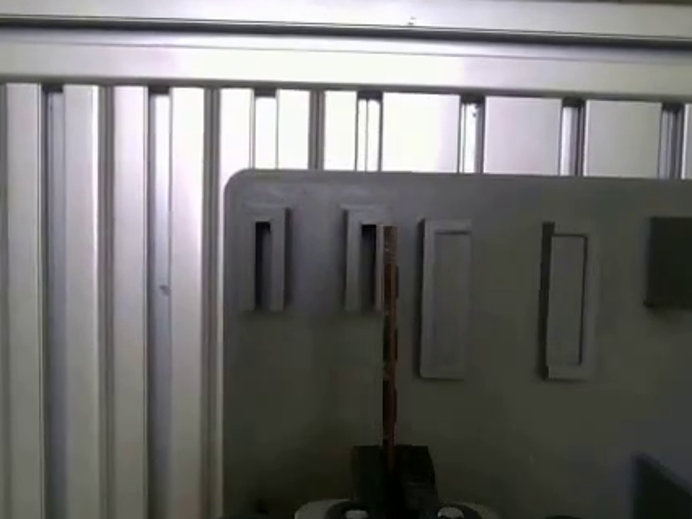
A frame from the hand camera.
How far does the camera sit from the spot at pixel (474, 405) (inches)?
9.7
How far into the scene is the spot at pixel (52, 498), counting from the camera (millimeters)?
247
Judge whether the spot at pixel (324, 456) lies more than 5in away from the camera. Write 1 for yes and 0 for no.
1
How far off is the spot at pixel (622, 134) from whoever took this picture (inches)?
9.9
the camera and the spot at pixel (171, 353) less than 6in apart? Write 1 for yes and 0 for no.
0
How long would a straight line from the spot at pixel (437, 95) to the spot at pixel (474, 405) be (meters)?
0.119
